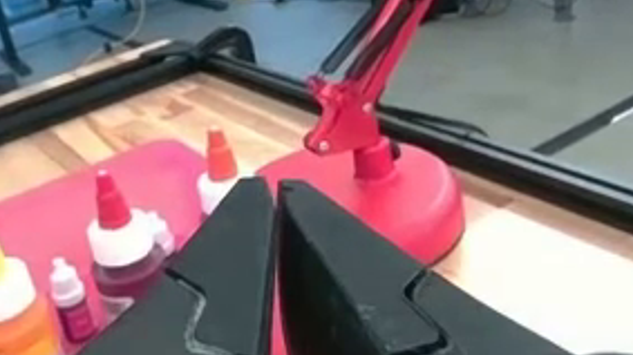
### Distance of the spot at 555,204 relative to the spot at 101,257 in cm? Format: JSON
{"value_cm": 27.8}

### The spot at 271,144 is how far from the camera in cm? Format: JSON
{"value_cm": 62.9}

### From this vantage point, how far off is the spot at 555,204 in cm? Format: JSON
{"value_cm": 47.8}

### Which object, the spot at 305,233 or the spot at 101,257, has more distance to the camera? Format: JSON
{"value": "spot at 101,257"}

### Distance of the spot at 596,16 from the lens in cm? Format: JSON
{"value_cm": 316.1}

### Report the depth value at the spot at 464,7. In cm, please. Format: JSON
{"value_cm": 361.5}

